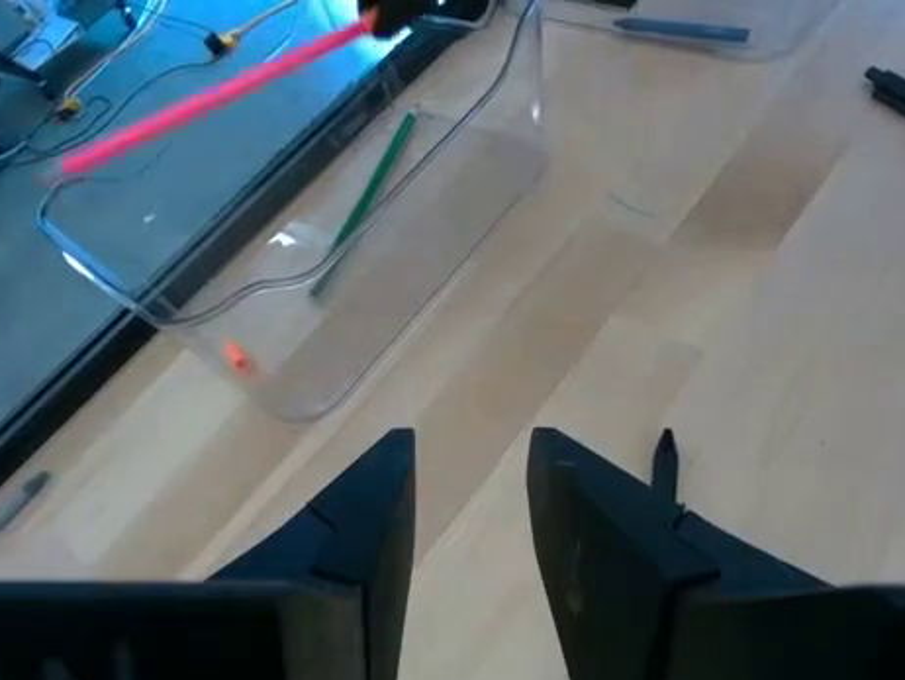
- alignment move for the black pen at (x=898, y=91)? I need it in metres. Count left and up as positive.
= (-0.245, 0.075)
- What offset, measured in the gripper's frame, separates the fingertips from the blue pen at (x=717, y=36)? I need it in metres. Count left and up and forward as positive.
= (-0.184, 0.113, 0.353)
- Camera-to-black pen at (x=898, y=91) range? I need it in metres.
= 0.331
